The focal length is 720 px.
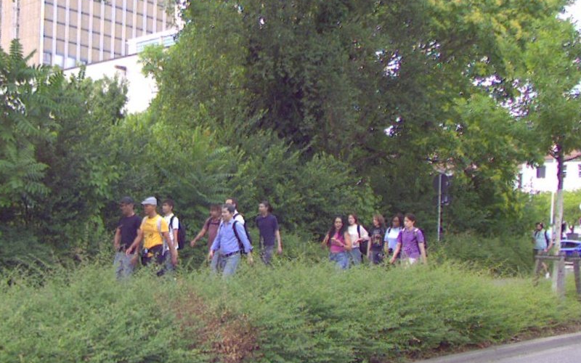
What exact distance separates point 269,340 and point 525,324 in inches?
216

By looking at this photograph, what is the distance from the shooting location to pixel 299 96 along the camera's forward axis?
21799 millimetres

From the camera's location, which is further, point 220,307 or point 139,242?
point 139,242

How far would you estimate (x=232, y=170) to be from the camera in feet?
58.6

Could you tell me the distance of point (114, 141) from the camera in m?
15.8

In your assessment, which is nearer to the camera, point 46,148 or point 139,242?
point 139,242

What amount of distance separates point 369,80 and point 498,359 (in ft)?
43.6

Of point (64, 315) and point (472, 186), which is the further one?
point (472, 186)

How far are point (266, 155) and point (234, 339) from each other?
41.4 ft

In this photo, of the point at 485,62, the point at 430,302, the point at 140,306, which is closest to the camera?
the point at 140,306

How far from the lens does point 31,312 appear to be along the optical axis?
5589mm

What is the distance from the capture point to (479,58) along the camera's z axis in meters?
21.2

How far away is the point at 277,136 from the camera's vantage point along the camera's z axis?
1978 cm

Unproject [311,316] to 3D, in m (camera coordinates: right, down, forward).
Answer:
(0.20, 1.31, 7.39)

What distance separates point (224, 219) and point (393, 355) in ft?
14.1

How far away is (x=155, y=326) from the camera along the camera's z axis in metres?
5.95

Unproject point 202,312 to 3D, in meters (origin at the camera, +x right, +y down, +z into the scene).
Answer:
(-0.75, 1.09, 6.19)

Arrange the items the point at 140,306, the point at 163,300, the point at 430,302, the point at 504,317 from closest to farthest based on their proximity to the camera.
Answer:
the point at 140,306
the point at 163,300
the point at 430,302
the point at 504,317

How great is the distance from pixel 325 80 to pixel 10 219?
29.6 feet

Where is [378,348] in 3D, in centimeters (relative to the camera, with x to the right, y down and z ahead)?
(88, 167, 778)

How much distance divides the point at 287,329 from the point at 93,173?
22.7ft

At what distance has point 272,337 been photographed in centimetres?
662

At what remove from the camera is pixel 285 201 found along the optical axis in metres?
17.6
